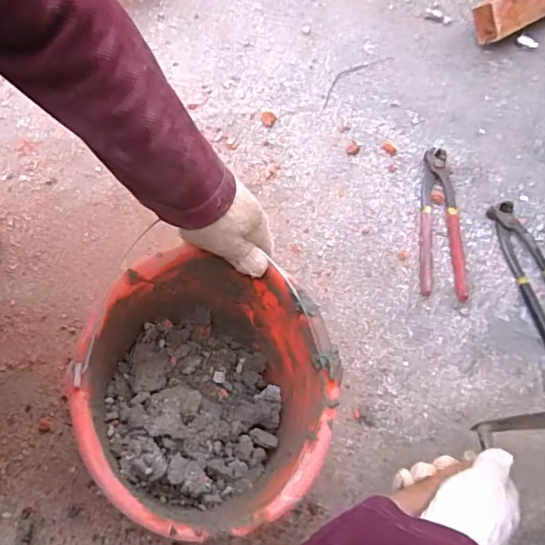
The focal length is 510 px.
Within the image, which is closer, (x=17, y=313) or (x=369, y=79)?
(x=17, y=313)

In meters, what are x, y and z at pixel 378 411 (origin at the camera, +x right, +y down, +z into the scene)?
(0.117, 0.161, 0.617)

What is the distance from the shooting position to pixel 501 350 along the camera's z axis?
67.7 centimetres

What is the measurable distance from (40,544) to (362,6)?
2.987ft

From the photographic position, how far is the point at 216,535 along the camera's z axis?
394 mm

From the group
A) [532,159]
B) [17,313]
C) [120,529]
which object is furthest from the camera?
[532,159]

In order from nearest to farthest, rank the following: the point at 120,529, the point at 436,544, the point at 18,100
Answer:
the point at 436,544 → the point at 120,529 → the point at 18,100

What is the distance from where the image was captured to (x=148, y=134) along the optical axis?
1.150ft

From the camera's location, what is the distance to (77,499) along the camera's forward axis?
1.707ft

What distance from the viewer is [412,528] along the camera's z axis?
410 mm

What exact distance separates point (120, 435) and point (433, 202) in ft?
1.718

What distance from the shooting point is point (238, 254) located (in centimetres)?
46.7

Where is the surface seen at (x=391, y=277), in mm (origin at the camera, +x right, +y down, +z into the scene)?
(147, 7, 694)

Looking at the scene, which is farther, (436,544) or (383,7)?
(383,7)

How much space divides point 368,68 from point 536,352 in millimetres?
476

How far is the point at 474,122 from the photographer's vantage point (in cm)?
82.7

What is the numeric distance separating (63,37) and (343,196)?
49.3 cm

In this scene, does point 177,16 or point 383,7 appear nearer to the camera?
point 177,16

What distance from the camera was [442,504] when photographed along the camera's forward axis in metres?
0.449

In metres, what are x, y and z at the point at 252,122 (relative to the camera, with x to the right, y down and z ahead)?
(-0.035, -0.219, 0.765)

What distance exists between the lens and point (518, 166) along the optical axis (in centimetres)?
80.2

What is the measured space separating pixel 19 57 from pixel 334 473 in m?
0.506

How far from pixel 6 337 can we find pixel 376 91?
0.640 m
